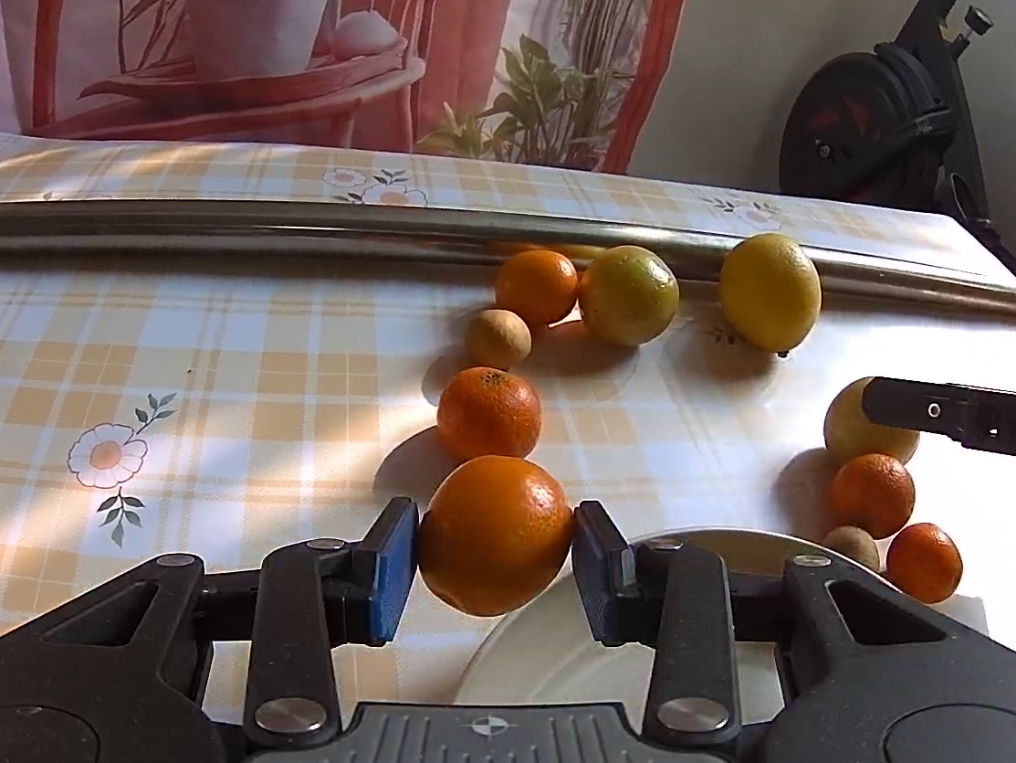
1. The exercise bike at <881, 128> to the plate at <541, 655>, how far? [mm] Digits only.
1280
2. The tangerine at <496, 532>: how wide? [mm] Digits only.
31
3. Determine whether the lemon at <628, 289> is narrower than 60 mm.
yes
4. closest to cam between the tangerine at <496, 532> and the exercise bike at <881, 128>?
tangerine
5. Depth to the lemon at <628, 289>, please. [mm] Digits only.
300
